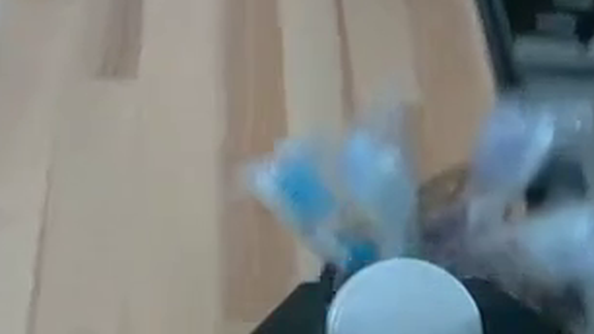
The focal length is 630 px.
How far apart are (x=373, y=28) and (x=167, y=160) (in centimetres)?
17.0

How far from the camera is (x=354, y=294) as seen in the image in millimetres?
89

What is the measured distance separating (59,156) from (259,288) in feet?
0.446

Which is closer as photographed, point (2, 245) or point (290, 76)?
point (2, 245)

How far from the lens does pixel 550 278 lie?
15.5cm

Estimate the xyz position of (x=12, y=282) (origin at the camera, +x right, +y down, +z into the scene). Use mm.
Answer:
(-142, 58, 323)

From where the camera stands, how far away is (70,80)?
0.389 meters

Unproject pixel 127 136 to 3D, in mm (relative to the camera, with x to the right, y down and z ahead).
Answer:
(-97, -17, 372)

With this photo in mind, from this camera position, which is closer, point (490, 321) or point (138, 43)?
point (490, 321)

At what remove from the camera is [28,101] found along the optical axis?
379 millimetres

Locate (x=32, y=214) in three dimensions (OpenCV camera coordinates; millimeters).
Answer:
(-140, 26, 342)

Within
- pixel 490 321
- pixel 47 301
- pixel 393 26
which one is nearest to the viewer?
pixel 490 321

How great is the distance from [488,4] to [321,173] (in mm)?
342

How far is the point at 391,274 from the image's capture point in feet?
0.295

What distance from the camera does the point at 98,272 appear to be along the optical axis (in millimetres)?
329

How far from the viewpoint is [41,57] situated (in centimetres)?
39.6

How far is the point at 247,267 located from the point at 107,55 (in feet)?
0.541

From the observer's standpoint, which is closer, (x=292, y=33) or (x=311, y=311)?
(x=311, y=311)

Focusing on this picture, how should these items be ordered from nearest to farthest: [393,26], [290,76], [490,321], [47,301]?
[490,321]
[47,301]
[290,76]
[393,26]

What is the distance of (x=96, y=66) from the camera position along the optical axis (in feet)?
1.298

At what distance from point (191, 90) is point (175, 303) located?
0.447 feet

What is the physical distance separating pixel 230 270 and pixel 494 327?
26.1 centimetres

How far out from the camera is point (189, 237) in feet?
1.126
